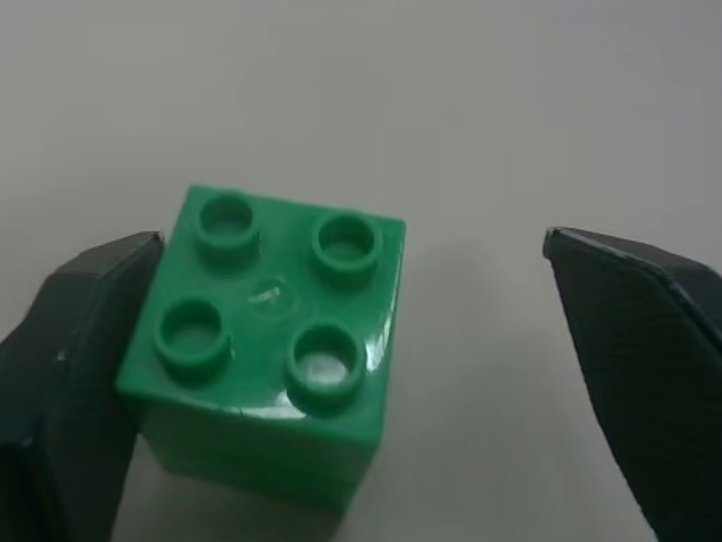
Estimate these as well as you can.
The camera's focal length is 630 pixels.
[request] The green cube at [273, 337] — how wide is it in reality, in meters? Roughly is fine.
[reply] around 0.03 meters
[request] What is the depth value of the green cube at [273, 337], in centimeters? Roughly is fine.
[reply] around 8 centimeters
